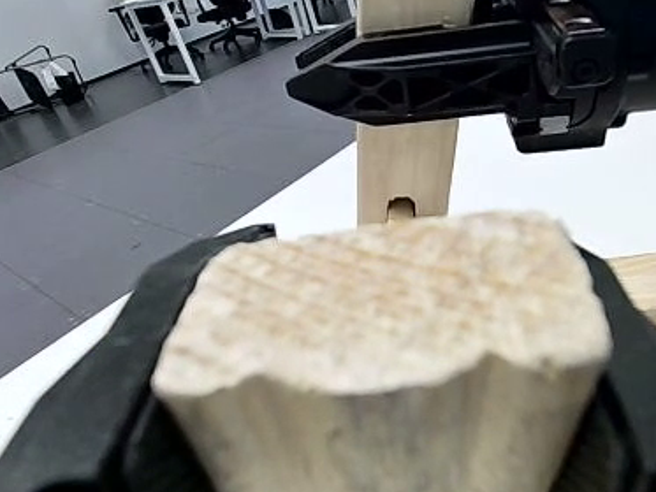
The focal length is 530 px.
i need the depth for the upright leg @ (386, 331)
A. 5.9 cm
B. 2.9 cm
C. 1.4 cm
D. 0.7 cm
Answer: A
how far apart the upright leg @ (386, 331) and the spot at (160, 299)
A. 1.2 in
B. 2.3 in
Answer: A
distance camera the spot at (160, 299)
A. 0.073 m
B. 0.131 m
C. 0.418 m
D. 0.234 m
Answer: A
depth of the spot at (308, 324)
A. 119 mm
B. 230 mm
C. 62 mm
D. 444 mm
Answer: C
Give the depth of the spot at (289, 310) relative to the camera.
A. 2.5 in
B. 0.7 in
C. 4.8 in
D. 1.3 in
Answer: A
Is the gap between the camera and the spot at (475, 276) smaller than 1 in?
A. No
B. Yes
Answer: A
